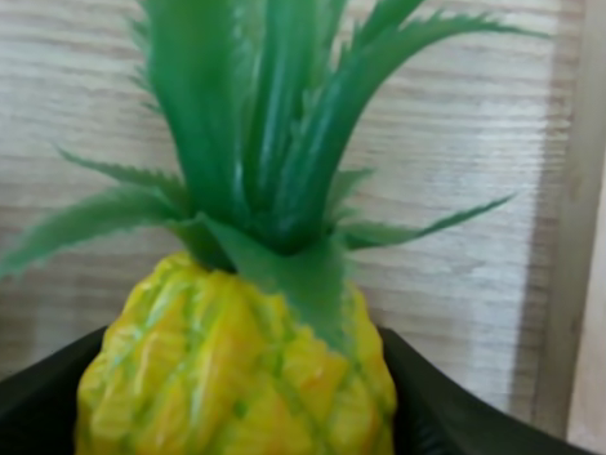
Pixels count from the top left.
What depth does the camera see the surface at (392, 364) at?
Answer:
approx. 97 millimeters
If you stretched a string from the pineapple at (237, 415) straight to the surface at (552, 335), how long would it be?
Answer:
approx. 85 millimeters
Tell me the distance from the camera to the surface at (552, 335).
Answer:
approx. 121 millimeters
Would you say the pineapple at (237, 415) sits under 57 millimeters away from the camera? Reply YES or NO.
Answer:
NO
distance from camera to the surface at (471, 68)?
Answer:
approx. 119 millimeters
